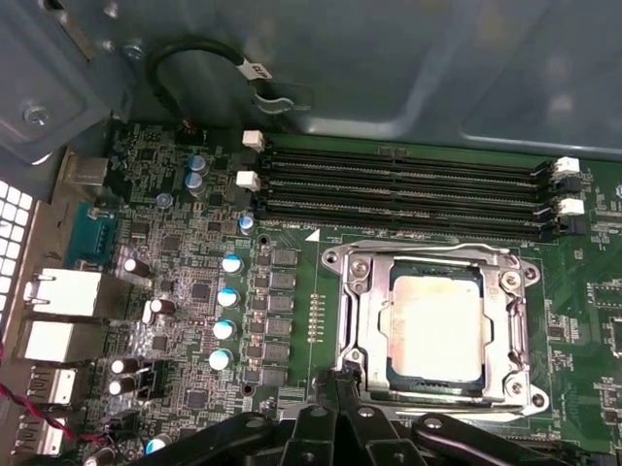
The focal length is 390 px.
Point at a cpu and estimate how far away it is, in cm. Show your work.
Pixel: (434, 325)
Opposite edges: (429, 380), (432, 277)
Apparent span = √((432 - 429)² + (380 - 277)²) = 103 px
Physical span ≈ 4.4 cm
Depth = focal length · physical span / apparent span = 390 · 4.4 / 103 = 16.7 cm
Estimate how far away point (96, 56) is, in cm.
12.9
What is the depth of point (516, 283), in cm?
17.5
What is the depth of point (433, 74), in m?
0.152
